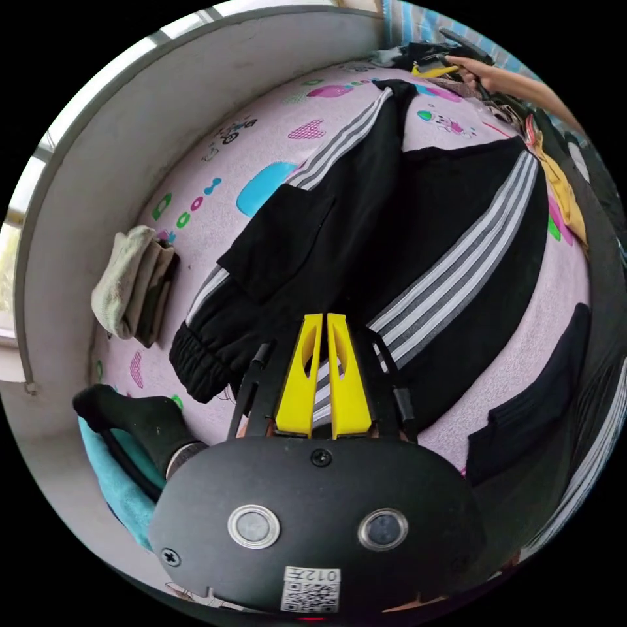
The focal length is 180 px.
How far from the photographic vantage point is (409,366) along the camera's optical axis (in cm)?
20.0

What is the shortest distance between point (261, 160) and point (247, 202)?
120mm

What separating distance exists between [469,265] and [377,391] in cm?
23.8

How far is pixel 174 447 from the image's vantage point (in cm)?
18.6

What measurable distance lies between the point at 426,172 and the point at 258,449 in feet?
1.243

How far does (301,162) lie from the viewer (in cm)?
26.1

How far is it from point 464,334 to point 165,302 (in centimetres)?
50.9

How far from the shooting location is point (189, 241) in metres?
0.299

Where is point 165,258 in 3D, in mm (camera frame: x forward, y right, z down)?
(262, -282, -113)

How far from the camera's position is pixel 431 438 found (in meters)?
0.190

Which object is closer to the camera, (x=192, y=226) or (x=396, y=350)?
(x=396, y=350)

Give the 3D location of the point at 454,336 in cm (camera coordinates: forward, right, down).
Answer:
(18.9, 17.0, 2.2)

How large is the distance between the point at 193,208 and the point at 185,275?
0.554 ft

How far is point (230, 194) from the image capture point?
0.288m

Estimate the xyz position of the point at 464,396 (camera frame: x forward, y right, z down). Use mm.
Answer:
(184, 196, 103)

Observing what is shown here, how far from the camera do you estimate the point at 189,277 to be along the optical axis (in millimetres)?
287

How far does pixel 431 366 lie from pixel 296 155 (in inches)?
16.41

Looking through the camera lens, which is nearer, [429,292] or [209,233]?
[429,292]

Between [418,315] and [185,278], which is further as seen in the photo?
[185,278]

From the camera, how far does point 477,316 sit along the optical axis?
0.597ft

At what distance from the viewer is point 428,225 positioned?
8.08 inches
